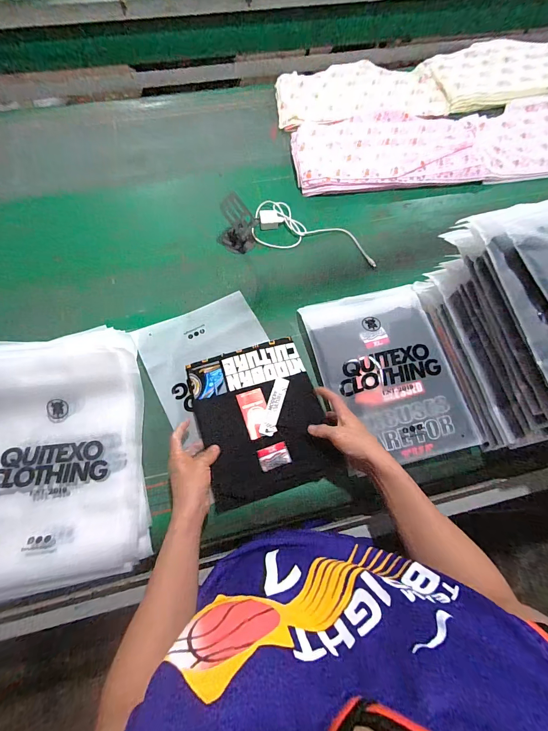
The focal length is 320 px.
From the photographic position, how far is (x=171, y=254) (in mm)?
755

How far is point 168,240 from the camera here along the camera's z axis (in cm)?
77.4

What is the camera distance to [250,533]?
1.818ft

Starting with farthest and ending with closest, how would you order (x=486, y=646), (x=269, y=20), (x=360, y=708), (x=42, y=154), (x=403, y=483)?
1. (x=269, y=20)
2. (x=42, y=154)
3. (x=403, y=483)
4. (x=486, y=646)
5. (x=360, y=708)

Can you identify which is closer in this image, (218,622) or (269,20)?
(218,622)

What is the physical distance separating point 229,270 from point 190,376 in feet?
0.887

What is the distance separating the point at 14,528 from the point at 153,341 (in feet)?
1.242

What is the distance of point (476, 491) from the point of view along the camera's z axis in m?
0.620

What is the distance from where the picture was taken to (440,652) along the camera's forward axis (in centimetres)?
21.8

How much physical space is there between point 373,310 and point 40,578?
72.7cm

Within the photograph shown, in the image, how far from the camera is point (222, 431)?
584 millimetres

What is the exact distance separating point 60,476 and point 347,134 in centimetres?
105.7

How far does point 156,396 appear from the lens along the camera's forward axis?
616 mm

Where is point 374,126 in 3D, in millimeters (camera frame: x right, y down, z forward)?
(280, -664, 886)

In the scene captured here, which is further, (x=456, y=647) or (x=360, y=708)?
(x=456, y=647)

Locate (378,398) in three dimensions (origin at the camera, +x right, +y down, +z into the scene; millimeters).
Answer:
(189, 59, 578)

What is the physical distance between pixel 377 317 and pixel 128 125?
94.6 centimetres

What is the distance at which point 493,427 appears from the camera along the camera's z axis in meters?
0.559

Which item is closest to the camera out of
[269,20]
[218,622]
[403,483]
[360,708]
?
[360,708]

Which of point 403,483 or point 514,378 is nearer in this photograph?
point 403,483

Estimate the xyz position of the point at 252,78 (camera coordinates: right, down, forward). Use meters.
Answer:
(-0.071, -0.935, 1.038)

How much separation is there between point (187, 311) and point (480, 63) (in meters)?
1.237

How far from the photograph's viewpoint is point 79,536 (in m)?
0.510
